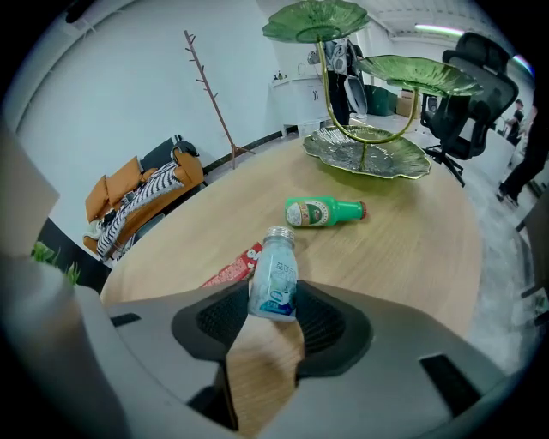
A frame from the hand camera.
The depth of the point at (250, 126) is 1618 mm.
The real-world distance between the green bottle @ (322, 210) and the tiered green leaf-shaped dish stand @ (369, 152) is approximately 211 mm.
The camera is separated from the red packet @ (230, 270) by 138 mm.
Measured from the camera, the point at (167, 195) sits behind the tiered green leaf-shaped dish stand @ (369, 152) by 806 mm.
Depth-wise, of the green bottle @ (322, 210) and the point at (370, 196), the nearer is the green bottle @ (322, 210).
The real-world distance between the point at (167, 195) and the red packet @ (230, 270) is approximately 1323 mm.
